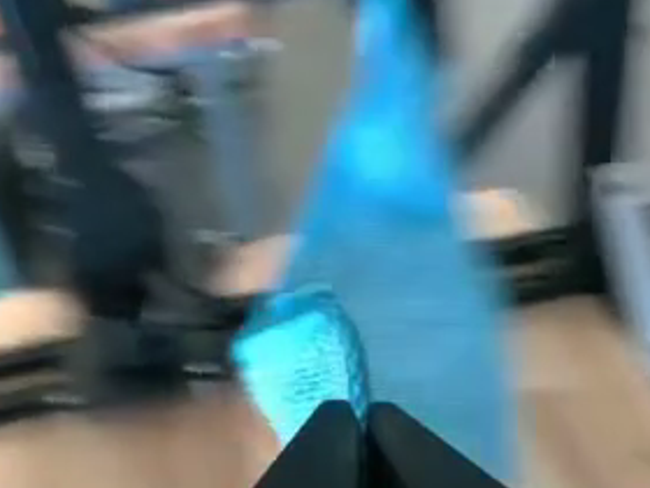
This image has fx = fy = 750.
What's the length of the vector from point (607, 182) to point (379, 449)?
[a] 1067 millimetres
[b] 535 millimetres

[b]

Point (379, 449) and point (625, 231): which one is nearer to the camera?
[a] point (379, 449)
[b] point (625, 231)

[a]

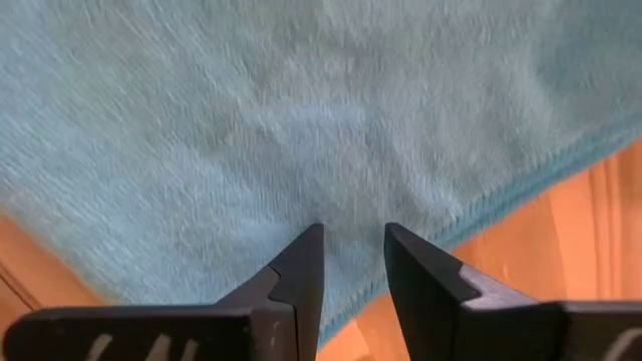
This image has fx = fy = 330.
What's the length of the vector from point (384, 221) to point (389, 145)? No need to be exact.

26 millimetres

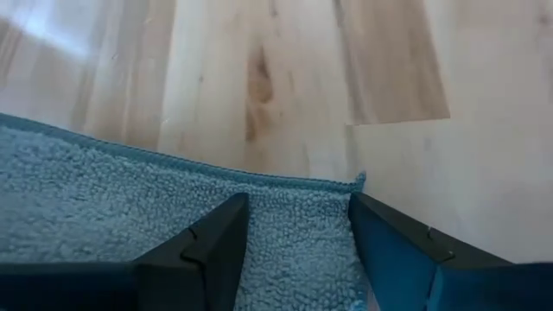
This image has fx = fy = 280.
What's the length of the vector from point (349, 217) to point (534, 131)?
[a] 52 millimetres
[b] 78 millimetres

[b]

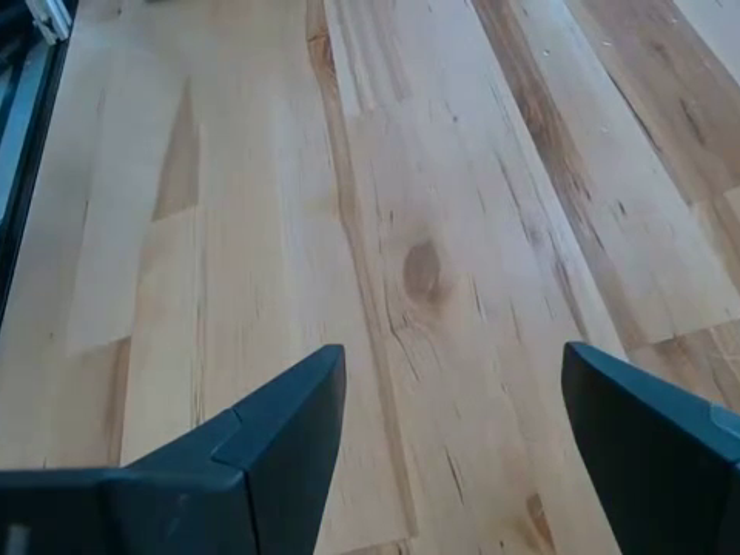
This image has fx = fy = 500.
What's the length of the vector from point (612, 472) to point (543, 171)?
[a] 165 millimetres
[b] 337 millimetres

[a]

